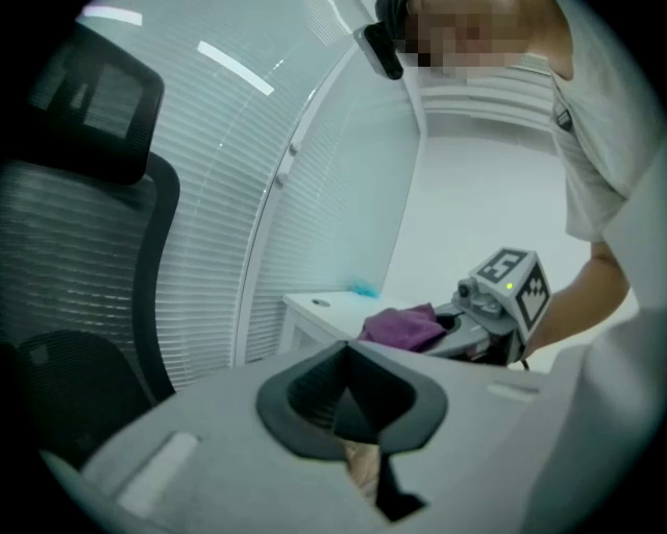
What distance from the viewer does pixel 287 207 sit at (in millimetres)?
461

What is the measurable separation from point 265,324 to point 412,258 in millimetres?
1158

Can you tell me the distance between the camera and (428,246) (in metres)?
1.170

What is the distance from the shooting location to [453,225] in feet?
3.589

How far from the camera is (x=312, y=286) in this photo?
643mm

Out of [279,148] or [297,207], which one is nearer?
[279,148]

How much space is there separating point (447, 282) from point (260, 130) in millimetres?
1410

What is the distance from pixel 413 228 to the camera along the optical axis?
1233mm

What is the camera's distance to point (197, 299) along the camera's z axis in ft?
1.049

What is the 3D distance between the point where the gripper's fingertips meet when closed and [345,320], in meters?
0.345

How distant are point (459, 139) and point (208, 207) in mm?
2199

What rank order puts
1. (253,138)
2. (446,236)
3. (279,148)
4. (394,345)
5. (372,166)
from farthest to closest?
1. (446,236)
2. (372,166)
3. (279,148)
4. (253,138)
5. (394,345)

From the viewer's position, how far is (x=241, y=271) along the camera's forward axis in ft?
1.319

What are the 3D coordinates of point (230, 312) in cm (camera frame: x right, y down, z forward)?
(-31.2, 13.9, 39.9)

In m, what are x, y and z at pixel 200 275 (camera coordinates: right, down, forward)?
(-0.340, 0.027, 0.317)

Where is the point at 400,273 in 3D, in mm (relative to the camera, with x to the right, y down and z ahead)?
(526, 72, 1250)

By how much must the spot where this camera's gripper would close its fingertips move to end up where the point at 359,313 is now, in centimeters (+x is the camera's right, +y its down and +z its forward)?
(6.8, 11.7, 42.5)

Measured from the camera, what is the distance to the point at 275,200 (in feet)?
1.332

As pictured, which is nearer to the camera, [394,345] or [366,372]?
[366,372]

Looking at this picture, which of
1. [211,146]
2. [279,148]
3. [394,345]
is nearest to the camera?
[394,345]

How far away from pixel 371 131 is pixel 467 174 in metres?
1.109

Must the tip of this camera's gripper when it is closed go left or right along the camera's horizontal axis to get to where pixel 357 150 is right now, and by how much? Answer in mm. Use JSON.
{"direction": "right", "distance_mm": 87}

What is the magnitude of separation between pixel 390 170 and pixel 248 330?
1.140m

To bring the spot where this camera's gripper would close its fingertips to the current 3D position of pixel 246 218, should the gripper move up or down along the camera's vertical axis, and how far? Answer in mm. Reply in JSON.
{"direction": "up", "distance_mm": 178}

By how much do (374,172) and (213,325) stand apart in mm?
973

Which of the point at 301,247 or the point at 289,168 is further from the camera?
the point at 301,247

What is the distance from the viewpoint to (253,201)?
0.378m
